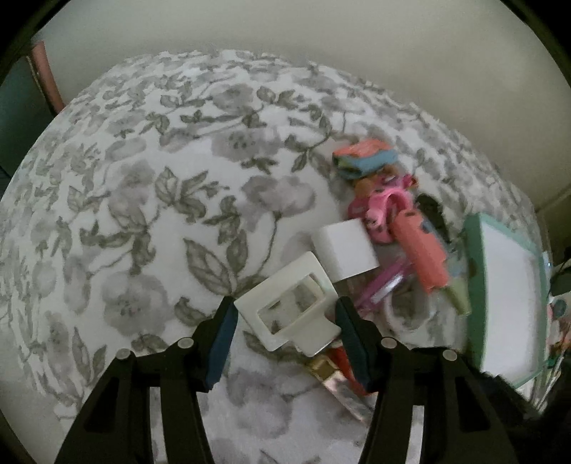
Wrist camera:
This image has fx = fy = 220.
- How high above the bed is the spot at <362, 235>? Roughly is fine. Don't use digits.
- twenty-four millimetres
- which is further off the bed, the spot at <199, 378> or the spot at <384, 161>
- the spot at <199, 378>
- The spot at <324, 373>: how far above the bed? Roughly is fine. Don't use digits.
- eighteen millimetres
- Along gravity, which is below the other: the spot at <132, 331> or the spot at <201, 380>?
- the spot at <132, 331>
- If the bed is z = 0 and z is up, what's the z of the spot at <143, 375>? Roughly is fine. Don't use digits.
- ninety-two millimetres
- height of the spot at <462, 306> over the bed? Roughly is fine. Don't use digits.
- forty-eight millimetres
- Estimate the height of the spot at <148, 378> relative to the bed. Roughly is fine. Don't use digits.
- ninety-one millimetres
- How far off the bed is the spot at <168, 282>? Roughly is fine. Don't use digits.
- zero millimetres
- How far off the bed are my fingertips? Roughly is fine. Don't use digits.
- thirty-seven millimetres
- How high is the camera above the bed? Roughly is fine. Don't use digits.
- one hundred seventy-one millimetres
